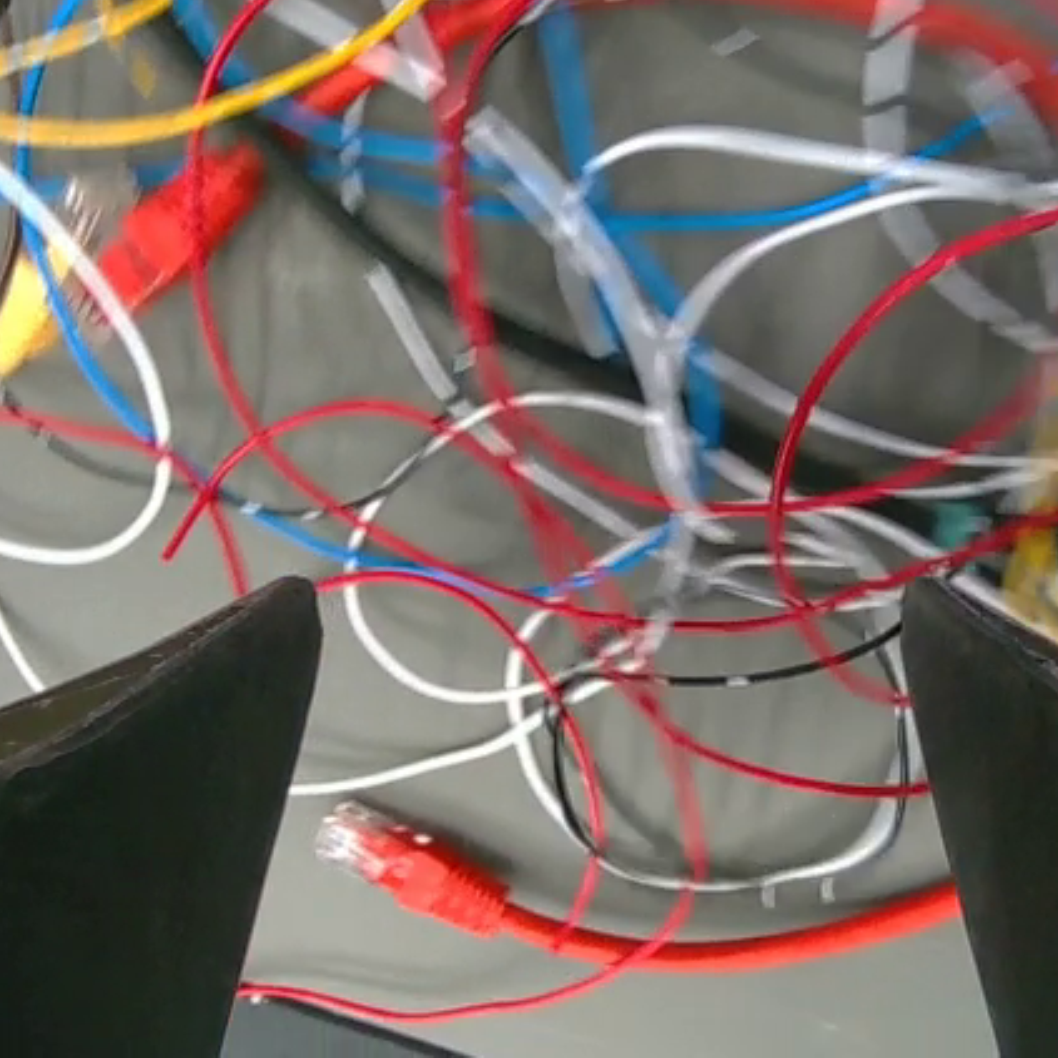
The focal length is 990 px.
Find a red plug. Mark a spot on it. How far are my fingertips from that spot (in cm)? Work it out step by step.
Where the fingertips would meet: pixel (609, 598), depth ≈ 14.9 cm
Red plug: pixel (429, 881), depth ≈ 20.9 cm
Forward = object depth - fingertip depth = 20.9 - 14.9 = 6.0 cm
Right of the fingertips ≈ -4.0 cm
Down from the fingertips ≈ 6.9 cm
Straight-line distance = √(forward² + right² + down²) = √(6.0² + (-4.0)² + 6.9²) = 10.0 cm
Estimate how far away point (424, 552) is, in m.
0.192
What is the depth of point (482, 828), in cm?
21.3
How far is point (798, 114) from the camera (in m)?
0.150
